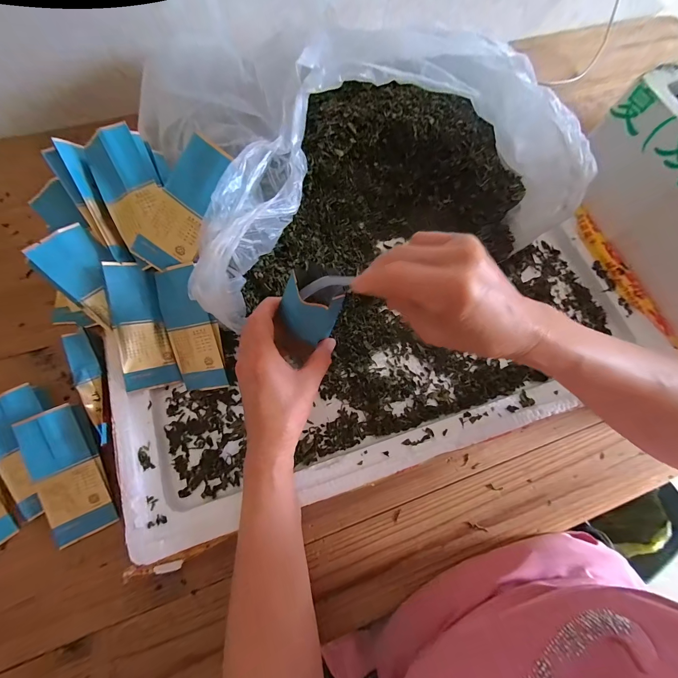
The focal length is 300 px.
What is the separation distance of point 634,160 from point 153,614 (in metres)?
0.686

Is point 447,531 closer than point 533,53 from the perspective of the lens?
Yes

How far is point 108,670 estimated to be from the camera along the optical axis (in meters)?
0.274

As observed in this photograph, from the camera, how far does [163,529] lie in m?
0.272

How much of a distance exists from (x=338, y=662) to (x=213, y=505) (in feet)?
0.769

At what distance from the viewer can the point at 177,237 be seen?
0.959 ft

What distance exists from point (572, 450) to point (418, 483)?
19.0cm

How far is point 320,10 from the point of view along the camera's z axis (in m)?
0.461

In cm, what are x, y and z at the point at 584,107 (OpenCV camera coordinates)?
(44.0, -41.5, 54.3)

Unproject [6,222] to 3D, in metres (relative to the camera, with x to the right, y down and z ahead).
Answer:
(-0.462, -0.162, 0.420)

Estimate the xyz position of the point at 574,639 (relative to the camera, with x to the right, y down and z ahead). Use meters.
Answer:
(0.140, 0.179, 0.180)

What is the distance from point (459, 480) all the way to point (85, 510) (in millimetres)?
389

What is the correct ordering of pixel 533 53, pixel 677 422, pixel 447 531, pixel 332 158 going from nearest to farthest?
pixel 677 422 → pixel 447 531 → pixel 332 158 → pixel 533 53

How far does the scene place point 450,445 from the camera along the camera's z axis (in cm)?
30.4

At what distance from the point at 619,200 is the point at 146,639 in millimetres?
685

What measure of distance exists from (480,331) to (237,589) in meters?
0.269

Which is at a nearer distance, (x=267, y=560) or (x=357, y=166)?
(x=267, y=560)

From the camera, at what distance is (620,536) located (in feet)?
2.282

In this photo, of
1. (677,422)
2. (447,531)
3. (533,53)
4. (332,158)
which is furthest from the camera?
(533,53)

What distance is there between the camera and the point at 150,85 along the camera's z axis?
1.141 ft

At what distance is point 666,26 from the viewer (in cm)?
59.4

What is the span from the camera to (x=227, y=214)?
0.264 m

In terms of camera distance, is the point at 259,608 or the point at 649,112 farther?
the point at 649,112
